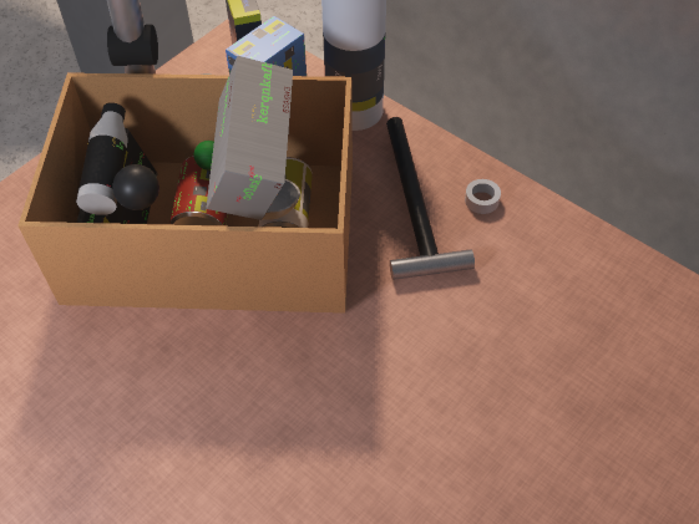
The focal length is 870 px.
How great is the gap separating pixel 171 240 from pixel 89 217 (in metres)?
0.152

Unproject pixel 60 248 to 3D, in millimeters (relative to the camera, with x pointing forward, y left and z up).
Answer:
(1044, 348, 17)

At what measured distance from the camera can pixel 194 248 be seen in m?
1.033

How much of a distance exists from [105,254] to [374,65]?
46.6 centimetres

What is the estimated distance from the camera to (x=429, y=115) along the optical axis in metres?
1.854

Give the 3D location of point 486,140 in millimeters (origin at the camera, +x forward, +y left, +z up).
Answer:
(1782, -278, 248)

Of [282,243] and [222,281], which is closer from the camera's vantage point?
[282,243]

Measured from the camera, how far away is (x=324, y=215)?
4.030ft

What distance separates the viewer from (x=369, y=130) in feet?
4.360

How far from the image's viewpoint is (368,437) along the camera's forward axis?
1.034 m

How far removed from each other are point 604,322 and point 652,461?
190mm

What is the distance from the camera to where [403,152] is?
126.7 cm

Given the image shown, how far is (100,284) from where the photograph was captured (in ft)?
3.623

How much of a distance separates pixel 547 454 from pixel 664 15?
2.333ft

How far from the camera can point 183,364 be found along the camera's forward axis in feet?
3.591

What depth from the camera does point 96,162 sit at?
42.68 inches

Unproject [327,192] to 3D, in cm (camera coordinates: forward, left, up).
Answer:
(125.4, 3.2, 10.0)

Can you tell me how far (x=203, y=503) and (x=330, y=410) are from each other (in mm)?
185

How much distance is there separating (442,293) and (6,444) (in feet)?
1.886
